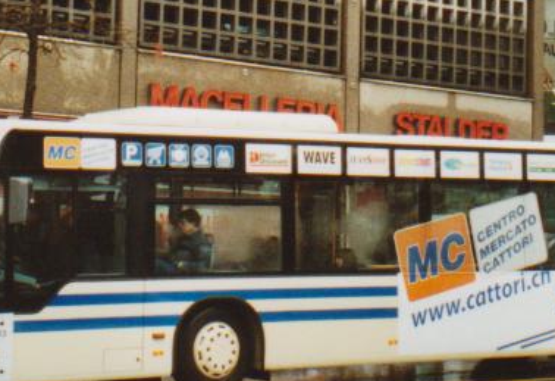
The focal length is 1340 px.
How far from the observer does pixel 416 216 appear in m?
16.6

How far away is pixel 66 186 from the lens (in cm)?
1414

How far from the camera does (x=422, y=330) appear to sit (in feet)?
54.3

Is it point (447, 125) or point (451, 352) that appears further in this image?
point (447, 125)

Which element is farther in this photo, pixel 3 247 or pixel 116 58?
pixel 116 58

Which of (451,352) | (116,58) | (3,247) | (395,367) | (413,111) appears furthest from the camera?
(413,111)

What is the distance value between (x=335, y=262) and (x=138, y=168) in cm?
279

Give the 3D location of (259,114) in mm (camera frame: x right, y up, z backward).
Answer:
(-220, 914, -16005)

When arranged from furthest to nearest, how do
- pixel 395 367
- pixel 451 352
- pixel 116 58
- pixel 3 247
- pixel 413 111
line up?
pixel 413 111 → pixel 116 58 → pixel 395 367 → pixel 451 352 → pixel 3 247

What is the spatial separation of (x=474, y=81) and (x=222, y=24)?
7.96 m

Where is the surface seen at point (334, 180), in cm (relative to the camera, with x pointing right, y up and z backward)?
(67, 12, -1595)

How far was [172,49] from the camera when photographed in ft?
88.7

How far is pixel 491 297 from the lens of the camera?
56.4 feet

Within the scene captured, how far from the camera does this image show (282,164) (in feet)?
51.3

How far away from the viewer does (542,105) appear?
34591mm

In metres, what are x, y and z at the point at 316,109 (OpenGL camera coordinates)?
(0.85, 1.77, -29.39)

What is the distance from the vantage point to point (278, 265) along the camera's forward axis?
15.5 metres

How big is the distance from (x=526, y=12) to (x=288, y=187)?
20.3 meters

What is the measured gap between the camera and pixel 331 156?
16.0m

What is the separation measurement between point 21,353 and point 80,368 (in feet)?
2.28

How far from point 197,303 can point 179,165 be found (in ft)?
5.08

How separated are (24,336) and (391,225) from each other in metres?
4.94

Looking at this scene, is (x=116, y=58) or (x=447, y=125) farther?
(x=447, y=125)
